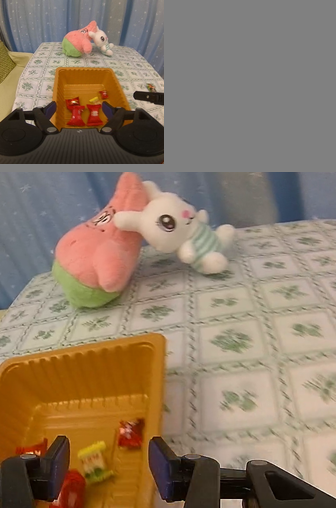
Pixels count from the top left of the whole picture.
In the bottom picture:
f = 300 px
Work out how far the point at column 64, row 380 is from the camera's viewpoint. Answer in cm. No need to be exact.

35

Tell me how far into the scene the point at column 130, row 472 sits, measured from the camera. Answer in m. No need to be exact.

0.27

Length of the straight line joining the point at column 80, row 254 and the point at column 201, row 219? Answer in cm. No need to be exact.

21

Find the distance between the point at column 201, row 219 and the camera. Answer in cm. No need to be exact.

50

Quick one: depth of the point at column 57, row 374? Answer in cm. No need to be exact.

35

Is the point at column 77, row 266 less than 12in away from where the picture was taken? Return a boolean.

False

